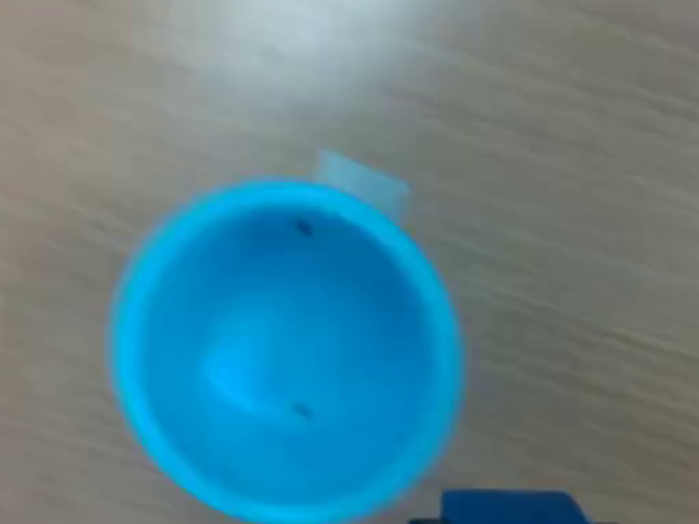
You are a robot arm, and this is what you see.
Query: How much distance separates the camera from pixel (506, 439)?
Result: 31.6 centimetres
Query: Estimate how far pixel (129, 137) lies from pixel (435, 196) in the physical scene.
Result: 11.5 centimetres
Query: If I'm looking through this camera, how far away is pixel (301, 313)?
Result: 30.7 centimetres
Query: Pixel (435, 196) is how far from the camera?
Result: 30.8 centimetres
